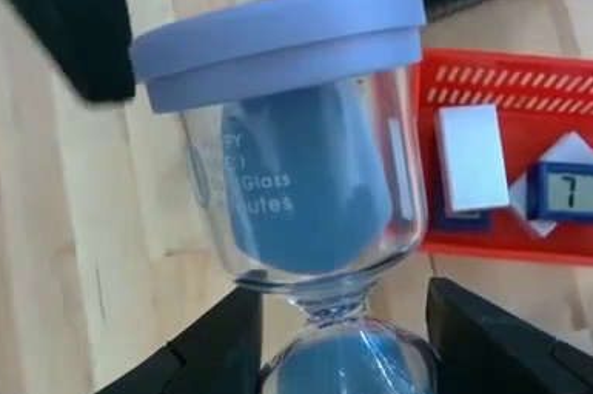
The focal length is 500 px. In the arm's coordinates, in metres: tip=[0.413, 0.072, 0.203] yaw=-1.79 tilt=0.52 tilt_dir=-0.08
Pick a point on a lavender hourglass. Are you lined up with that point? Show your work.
Lavender hourglass: at (296, 133)
Spot straight below the gripper: (355, 307)
Offset right in the picture ≈ -0.008 m
Offset up in the picture ≈ 0.023 m
Picture right, in the arm's axes = (cos(yaw), sin(yaw)) = (cos(-1.79), sin(-1.79)) = (-0.217, -0.976)
Picture up, in the arm's axes = (-sin(yaw), cos(yaw)) = (0.976, -0.217)
Move = offset right · picture right + offset up · picture up = -0.008 · (-0.217, -0.976) + 0.023 · (0.976, -0.217) = (0.024, 0.003) m
Target = tip + move = (0.413, 0.072) + (0.024, 0.003) = (0.437, 0.075) m
Length of the move = √(0.024² + 0.003²) = 0.024 m
Lined up (within 0.02 m)? 0.024 ≥ 0.02, so no
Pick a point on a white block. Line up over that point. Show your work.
White block: at (476, 157)
Spot straight below the gripper: (355, 307)
Offset right in the picture ≈ 0.074 m
Offset up in the picture ≈ 0.085 m
Picture right, in the arm's axes = (cos(yaw), sin(yaw)) = (cos(-1.79), sin(-1.79)) = (-0.217, -0.976)
Picture up, in the arm's axes = (-sin(yaw), cos(yaw)) = (0.976, -0.217)
Move = offset right · picture right + offset up · picture up = 0.074 · (-0.217, -0.976) + 0.085 · (0.976, -0.217) = (0.067, -0.091) m
Target = tip + move = (0.413, 0.072) + (0.067, -0.091) = (0.480, -0.019) m
Length of the move = √(0.067² + (-0.091)²) = 0.113 m
Lined up to begin with (within 0.02 m)? 0.113 ≥ 0.02, so no
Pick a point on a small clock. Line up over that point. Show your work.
Small clock: at (581, 193)
Spot straight below the gripper: (355, 307)
Offset right in the picture ≈ 0.136 m
Offset up in the picture ≈ 0.065 m
Picture right, in the arm's axes = (cos(yaw), sin(yaw)) = (cos(-1.79), sin(-1.79)) = (-0.217, -0.976)
Picture up, in the arm's axes = (-sin(yaw), cos(yaw)) = (0.976, -0.217)
Move = offset right · picture right + offset up · picture up = 0.136 · (-0.217, -0.976) + 0.065 · (0.976, -0.217) = (0.034, -0.147) m
Target = tip + move = (0.413, 0.072) + (0.034, -0.147) = (0.447, -0.075) m
Length of the move = √(0.034² + (-0.147)²) = 0.151 m
Lined up to begin with (within 0.02 m)? 0.151 ≥ 0.02, so no
